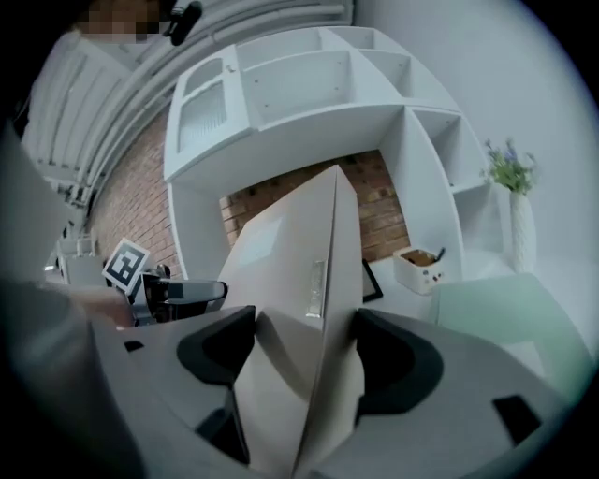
How far into the scene is the spot at 251,164, counting from the camera?
Options: 166 millimeters | 390 millimeters | 255 millimeters | 108 millimeters
Answer: 390 millimeters
From the camera, how far is the spot at 372,293?
Options: 216 millimeters | 722 millimeters | 395 millimeters
Answer: 395 millimeters
How far off is the spot at 409,161 from the spot at 213,152?
Options: 286 millimeters | 546 millimeters
Answer: 546 millimeters
Compare the spot at 187,292 with the spot at 368,127: which one is closer to the camera?
Options: the spot at 187,292 | the spot at 368,127
Answer: the spot at 187,292
What is the depth value of the spot at 213,152?
Options: 284 millimeters | 151 millimeters
Answer: 284 millimeters
